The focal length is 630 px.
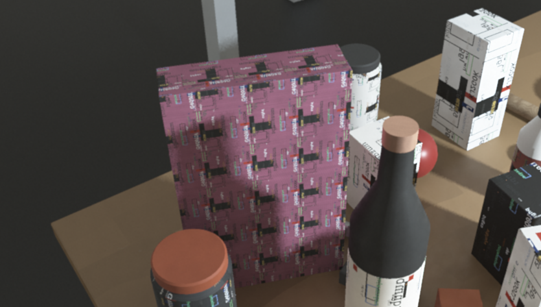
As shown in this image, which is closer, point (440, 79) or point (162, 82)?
point (162, 82)

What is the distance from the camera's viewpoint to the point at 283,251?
2.474 ft

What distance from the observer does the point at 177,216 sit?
0.883m

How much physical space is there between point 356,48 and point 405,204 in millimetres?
428

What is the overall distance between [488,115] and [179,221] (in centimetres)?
48.8

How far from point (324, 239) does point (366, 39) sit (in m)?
2.254

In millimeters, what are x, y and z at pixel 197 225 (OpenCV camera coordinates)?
(-81, 81, 700)

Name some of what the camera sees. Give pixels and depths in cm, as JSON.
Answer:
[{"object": "bottle", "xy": [389, 229], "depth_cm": 56.3}, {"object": "box", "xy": [475, 76], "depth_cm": 89.6}]

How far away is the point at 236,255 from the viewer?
742 millimetres

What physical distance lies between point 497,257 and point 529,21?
71.3cm

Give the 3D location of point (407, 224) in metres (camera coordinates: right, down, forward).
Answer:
(0.124, 0.064, 0.563)

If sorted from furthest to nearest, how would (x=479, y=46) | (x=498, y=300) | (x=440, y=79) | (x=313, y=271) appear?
(x=440, y=79)
(x=479, y=46)
(x=313, y=271)
(x=498, y=300)

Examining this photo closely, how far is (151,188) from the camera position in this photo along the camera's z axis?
931 millimetres

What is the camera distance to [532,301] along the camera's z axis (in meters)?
0.608

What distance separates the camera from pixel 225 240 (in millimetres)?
723

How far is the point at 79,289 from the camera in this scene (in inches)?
71.37

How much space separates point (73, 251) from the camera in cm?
83.9

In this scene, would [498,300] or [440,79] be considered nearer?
[498,300]
